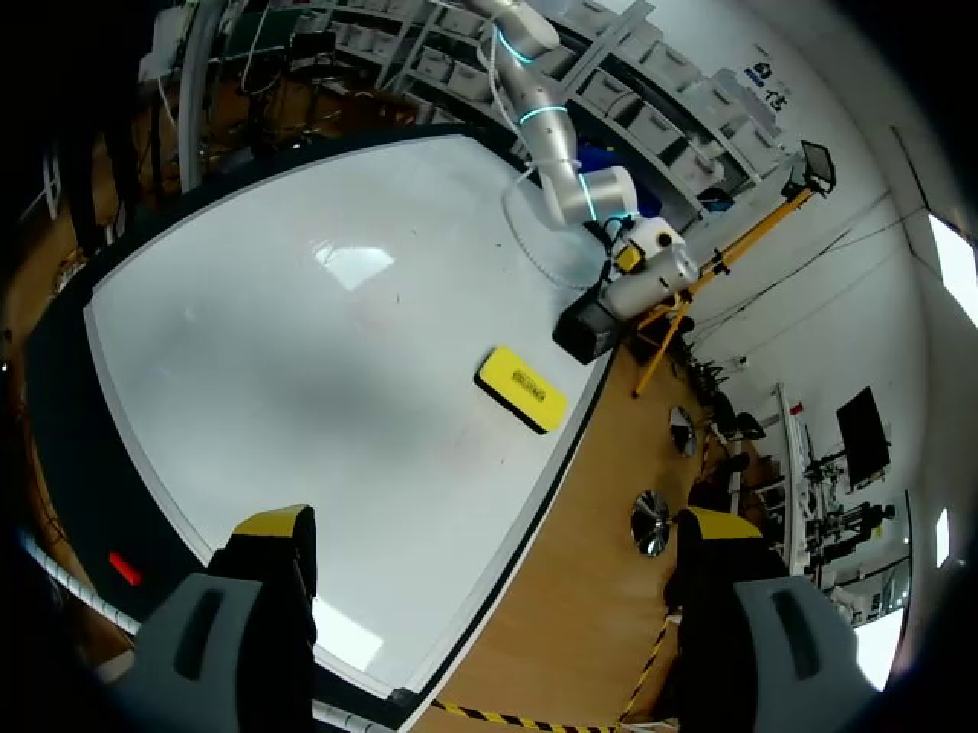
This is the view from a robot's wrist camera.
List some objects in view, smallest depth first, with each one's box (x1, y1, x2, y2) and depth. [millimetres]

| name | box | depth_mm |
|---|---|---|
| yellow whiteboard eraser | [475, 347, 567, 434] | 357 |
| white storage bin | [628, 104, 682, 156] | 1232 |
| white storage bin | [669, 147, 724, 195] | 1268 |
| white storage bin | [403, 93, 434, 125] | 1657 |

